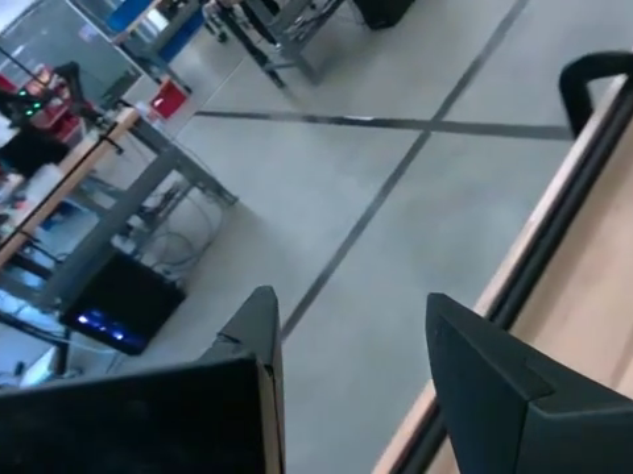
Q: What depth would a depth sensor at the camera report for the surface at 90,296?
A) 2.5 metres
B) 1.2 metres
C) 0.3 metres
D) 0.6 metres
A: A) 2.5 metres
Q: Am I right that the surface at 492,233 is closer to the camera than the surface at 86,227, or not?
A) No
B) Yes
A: B) Yes
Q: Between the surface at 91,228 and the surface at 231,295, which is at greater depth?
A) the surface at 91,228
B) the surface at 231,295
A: A) the surface at 91,228
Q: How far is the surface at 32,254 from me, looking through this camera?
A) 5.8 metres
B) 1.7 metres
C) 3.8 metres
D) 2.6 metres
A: D) 2.6 metres
